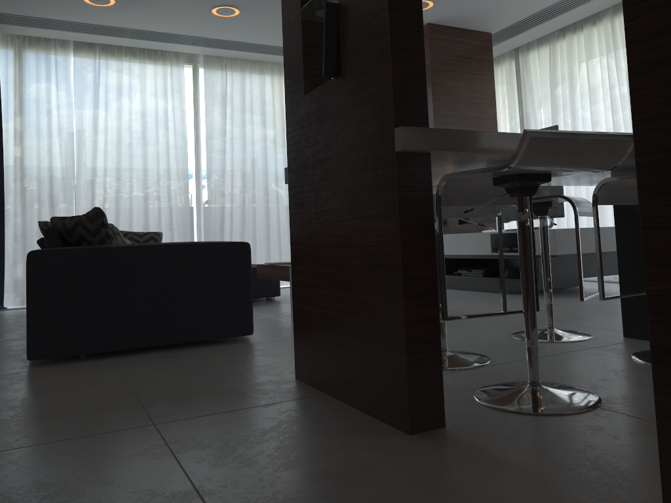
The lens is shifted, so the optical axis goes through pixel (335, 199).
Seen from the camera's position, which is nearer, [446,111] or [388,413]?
[388,413]

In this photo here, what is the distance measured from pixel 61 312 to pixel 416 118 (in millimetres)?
1875

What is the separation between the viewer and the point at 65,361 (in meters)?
2.58

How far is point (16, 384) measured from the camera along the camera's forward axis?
215cm

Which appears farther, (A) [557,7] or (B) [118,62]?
(B) [118,62]

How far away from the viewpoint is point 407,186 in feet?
4.82

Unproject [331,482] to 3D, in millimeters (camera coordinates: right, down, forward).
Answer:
(-7, 565, 1157)

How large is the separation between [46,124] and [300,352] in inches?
182

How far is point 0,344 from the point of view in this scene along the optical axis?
3159 mm

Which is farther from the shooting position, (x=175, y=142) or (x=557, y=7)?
(x=175, y=142)

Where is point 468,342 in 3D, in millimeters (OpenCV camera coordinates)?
(601, 645, 2622)

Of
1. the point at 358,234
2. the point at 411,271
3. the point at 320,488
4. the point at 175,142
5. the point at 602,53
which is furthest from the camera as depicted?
the point at 175,142

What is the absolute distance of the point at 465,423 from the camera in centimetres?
149

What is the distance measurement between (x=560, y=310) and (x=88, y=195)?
175 inches

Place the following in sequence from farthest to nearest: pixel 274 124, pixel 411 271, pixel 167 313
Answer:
pixel 274 124
pixel 167 313
pixel 411 271

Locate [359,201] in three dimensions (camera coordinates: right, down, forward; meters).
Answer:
(0.07, 0.00, 1.63)

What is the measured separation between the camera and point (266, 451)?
4.41ft

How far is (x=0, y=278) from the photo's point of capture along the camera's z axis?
528 cm

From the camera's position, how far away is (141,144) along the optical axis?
5963 millimetres

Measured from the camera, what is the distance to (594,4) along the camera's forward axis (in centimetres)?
533

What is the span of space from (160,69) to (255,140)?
1248 mm

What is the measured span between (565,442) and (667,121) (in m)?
0.83

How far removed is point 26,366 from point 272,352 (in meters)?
1.05
